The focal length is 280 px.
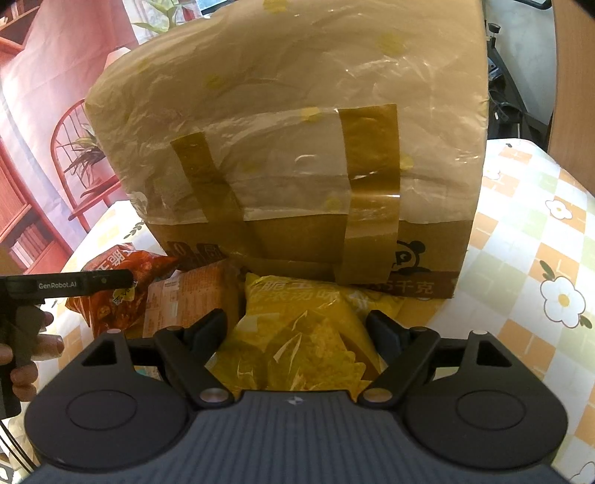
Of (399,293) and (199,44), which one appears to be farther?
(399,293)

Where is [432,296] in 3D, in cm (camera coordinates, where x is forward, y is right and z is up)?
(20.3, 11.1, -3.9)

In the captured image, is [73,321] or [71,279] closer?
[71,279]

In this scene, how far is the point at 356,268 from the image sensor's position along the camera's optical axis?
0.581 feet

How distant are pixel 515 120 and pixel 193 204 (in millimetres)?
985

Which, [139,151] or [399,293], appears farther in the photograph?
[399,293]

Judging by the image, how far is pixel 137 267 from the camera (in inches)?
9.78

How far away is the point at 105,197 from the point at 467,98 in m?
1.13

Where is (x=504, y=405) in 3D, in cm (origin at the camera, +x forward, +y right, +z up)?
(4.2, 4.8, -3.6)

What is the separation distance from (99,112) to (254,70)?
14.2cm

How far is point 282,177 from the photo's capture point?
16.2cm

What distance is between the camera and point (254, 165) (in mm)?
162

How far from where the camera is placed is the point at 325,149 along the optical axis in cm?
14.0

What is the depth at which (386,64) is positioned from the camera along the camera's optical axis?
99 millimetres

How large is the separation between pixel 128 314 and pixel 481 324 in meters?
0.32

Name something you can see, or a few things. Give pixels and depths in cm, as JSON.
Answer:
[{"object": "yellow corn-chip bag", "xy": [308, 335], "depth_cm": 11.5}, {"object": "flat orange packet", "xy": [186, 293], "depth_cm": 20.3}, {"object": "plastic-wrapped cardboard box", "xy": [297, 149], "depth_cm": 14.5}]

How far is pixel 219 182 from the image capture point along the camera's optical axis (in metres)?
0.18

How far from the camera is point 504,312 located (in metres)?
0.17
